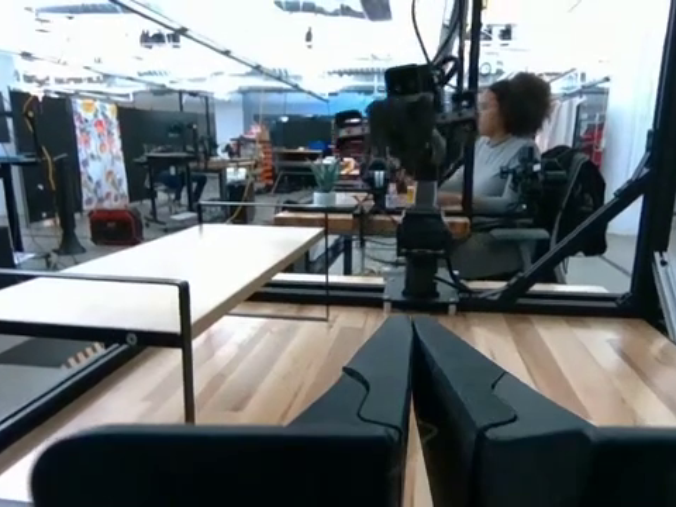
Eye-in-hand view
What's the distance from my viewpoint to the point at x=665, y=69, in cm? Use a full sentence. From where the picture was taken, the point at x=665, y=69 is about 62.2 centimetres away.
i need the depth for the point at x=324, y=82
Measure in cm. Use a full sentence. The z-distance from the camera to the point at x=324, y=82 is 484.6 centimetres.
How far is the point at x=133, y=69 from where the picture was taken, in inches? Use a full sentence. The distance between the lens and the point at x=133, y=69 is 197.5 inches.
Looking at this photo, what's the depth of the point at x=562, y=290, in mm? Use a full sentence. The point at x=562, y=290 has a depth from the camera of 782 millimetres.
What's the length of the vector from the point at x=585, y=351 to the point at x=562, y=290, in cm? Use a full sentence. The Euclidean distance from the point at x=585, y=351 to the point at x=562, y=290 measures 21.8 centimetres.
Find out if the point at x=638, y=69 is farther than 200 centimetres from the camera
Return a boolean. True
